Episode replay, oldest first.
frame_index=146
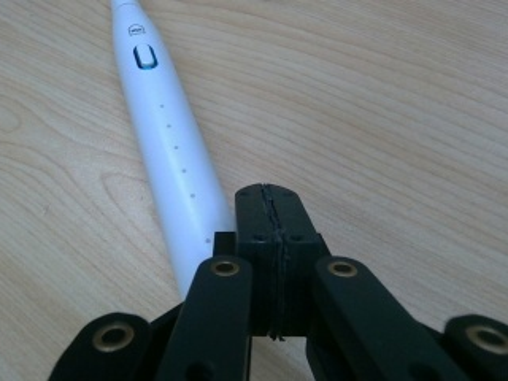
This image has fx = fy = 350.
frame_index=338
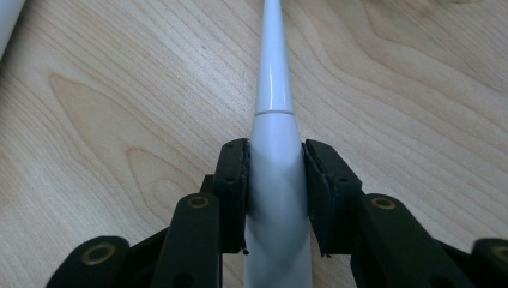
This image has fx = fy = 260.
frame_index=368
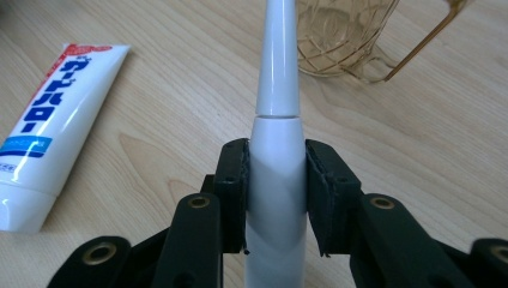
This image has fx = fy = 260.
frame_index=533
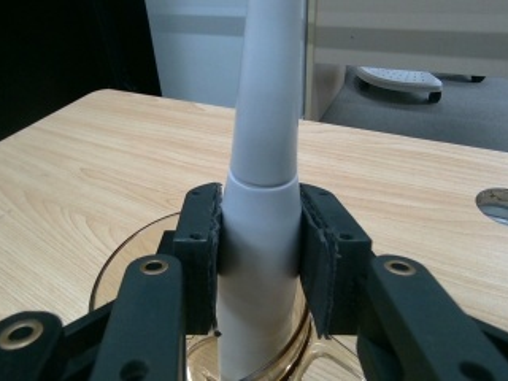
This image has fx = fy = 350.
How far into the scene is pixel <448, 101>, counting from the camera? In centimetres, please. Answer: 161.7
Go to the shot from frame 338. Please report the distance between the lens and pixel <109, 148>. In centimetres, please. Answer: 11.9
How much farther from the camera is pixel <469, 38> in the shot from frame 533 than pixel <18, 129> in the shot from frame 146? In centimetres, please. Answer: 91.7
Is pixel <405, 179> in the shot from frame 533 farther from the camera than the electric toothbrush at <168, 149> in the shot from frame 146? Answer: Yes
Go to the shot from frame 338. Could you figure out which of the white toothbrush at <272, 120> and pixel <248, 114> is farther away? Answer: pixel <248, 114>
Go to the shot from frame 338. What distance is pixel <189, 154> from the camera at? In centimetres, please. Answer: 11.7
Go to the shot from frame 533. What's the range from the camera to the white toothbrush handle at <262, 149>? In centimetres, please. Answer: 8.1
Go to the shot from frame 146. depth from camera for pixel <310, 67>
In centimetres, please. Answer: 16.9
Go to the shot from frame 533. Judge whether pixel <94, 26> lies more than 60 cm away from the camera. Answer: Yes
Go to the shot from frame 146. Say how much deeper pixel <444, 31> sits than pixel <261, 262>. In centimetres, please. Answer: 10.1
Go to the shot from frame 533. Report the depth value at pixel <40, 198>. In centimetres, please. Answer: 32.3
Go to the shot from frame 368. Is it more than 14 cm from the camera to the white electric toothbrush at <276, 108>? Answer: No
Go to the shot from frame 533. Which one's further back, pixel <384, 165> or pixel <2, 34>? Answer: pixel <2, 34>
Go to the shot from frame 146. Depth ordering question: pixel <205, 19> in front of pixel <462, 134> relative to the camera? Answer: No
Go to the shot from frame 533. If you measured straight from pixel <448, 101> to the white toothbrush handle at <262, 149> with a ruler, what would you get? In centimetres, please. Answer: 180.9
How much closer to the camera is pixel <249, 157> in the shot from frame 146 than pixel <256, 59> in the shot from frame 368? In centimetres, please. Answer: 6.2
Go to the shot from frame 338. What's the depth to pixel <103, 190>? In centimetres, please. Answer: 11.7
